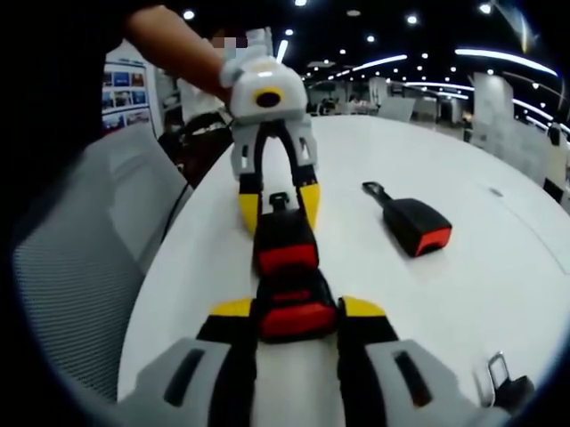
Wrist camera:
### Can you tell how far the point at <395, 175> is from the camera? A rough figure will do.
29 centimeters.

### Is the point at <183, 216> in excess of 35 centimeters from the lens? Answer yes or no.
No.

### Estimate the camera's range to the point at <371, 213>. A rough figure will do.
21 centimeters.

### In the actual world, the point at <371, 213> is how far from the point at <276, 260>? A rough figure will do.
14 centimeters.

